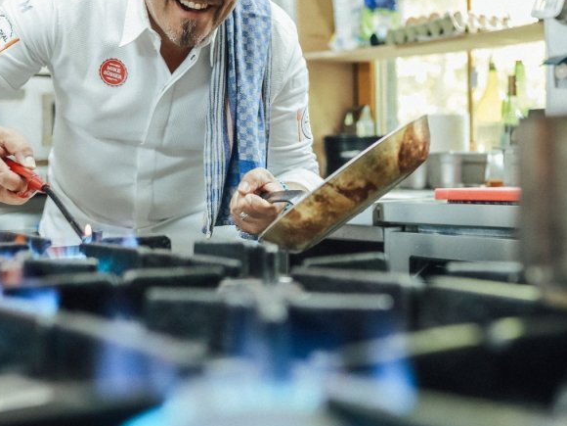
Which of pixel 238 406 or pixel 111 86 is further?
pixel 111 86

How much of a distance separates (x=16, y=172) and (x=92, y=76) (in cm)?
48

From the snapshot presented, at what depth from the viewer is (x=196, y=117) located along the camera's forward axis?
1.91 meters

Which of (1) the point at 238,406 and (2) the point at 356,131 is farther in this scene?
(2) the point at 356,131

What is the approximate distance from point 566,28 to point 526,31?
0.19m

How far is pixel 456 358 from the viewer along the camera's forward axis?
41cm

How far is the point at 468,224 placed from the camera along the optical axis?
217cm

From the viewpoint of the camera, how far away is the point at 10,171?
139cm

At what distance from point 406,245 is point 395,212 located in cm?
9

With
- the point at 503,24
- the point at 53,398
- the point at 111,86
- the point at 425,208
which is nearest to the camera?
the point at 53,398

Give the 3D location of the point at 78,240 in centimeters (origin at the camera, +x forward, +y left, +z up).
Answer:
(127, 26, -3)

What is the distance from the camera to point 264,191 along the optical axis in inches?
55.0

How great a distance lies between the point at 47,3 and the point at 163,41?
0.72 feet

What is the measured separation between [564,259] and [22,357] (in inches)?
10.4

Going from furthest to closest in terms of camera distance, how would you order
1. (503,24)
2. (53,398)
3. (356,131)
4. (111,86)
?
1. (356,131)
2. (503,24)
3. (111,86)
4. (53,398)

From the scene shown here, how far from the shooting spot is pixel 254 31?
6.38 ft

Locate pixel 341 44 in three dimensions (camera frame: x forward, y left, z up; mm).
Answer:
(3361, -199, 574)

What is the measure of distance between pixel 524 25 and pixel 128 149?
1393 mm

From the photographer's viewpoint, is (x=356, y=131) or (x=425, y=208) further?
(x=356, y=131)

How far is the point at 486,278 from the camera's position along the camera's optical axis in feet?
2.06

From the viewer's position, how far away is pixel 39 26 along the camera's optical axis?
5.94ft

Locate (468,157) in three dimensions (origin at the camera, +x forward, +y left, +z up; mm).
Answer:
(2896, -548, 165)

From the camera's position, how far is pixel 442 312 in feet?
1.82
